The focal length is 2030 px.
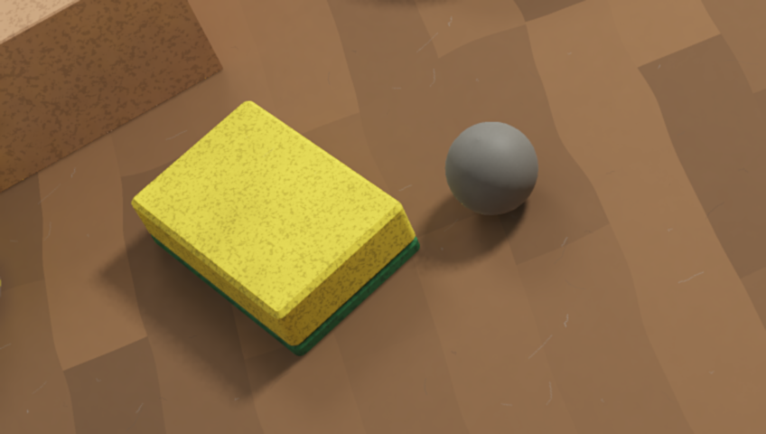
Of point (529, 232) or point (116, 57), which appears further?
point (116, 57)

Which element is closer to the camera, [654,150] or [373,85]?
[654,150]

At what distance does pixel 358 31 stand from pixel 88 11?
118 millimetres

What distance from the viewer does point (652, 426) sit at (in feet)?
2.325

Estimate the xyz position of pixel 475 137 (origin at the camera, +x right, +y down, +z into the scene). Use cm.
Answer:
(3.5, -3.0, 77.2)

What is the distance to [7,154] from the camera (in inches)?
34.51

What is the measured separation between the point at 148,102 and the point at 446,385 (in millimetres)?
221

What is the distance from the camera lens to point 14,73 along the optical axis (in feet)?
2.794

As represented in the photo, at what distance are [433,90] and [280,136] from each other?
72 millimetres

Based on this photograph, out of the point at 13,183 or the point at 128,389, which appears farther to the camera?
the point at 13,183

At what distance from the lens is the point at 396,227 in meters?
0.777

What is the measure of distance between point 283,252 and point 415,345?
0.205 ft

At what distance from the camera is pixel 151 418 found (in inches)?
30.75

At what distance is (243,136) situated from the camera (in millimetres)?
824

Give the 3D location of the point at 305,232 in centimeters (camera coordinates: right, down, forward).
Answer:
(-3.0, 0.6, 77.9)

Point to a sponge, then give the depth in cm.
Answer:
(276, 226), 78.6 cm

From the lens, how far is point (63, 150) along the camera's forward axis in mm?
888

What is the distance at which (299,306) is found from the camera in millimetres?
761
